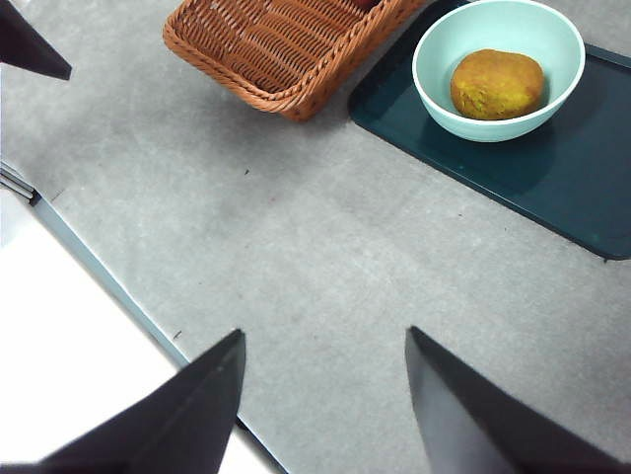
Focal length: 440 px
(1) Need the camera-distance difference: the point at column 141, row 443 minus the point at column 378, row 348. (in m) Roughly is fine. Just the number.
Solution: -0.25
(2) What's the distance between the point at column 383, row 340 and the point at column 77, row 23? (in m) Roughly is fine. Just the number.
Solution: 0.57
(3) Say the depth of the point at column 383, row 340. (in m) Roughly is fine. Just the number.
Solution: 0.33
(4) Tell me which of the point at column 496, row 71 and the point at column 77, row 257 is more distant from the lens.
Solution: point at column 77, row 257
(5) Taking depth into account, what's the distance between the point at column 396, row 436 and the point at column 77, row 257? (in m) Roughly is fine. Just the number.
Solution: 0.33
